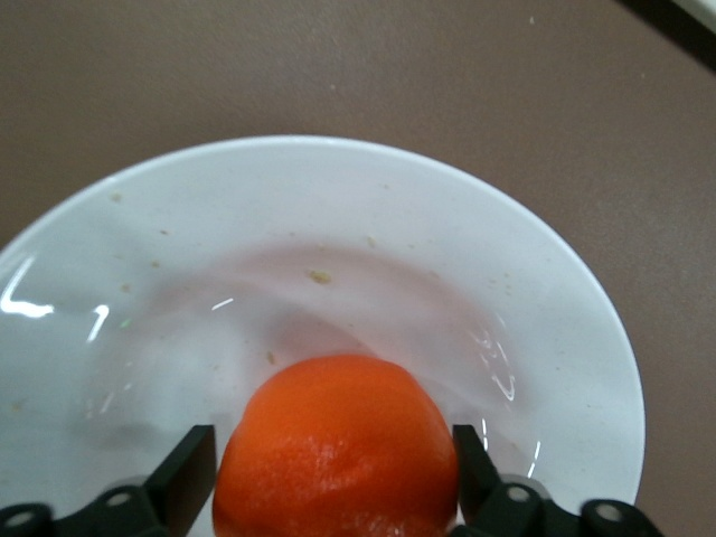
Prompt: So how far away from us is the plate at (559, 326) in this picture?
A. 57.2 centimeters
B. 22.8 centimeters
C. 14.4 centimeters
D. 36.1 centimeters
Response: C

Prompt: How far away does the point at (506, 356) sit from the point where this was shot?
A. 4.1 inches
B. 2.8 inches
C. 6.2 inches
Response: C

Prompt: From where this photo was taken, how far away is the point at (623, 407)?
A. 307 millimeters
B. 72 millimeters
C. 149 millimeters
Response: C

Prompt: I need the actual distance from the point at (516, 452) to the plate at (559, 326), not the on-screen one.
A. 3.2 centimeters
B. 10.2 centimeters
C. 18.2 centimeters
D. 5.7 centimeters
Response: D

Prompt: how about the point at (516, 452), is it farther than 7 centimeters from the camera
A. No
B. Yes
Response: B

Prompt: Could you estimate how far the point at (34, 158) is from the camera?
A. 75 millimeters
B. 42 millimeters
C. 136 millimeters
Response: C

